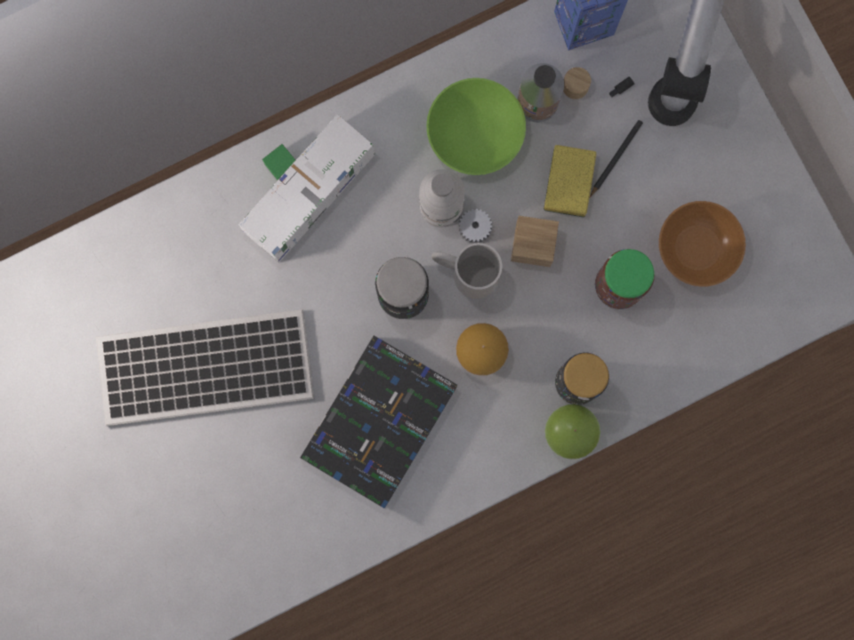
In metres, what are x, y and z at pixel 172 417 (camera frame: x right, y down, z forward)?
(-0.367, 0.140, 2.282)

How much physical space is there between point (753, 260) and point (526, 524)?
1.01 meters

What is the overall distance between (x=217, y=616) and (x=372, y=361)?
0.42m

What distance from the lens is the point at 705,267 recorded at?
7.569 feet

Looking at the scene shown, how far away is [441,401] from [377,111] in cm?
44.1

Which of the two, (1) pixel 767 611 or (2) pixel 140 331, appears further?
(1) pixel 767 611

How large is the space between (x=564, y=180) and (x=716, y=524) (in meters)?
1.11

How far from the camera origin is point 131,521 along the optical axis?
7.448 feet

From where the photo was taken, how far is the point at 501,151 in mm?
2319

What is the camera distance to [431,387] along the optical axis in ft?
7.41

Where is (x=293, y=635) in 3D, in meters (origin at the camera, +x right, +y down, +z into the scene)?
(-0.264, 0.621, 3.125)

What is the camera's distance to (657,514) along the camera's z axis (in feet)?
10.34

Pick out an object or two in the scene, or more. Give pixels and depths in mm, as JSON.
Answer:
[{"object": "bowl", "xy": [702, 244], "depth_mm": 2311}]

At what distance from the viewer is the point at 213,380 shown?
2.28 m

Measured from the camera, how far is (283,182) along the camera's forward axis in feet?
7.41

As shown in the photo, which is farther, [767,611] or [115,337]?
[767,611]

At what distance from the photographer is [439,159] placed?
90.00 inches
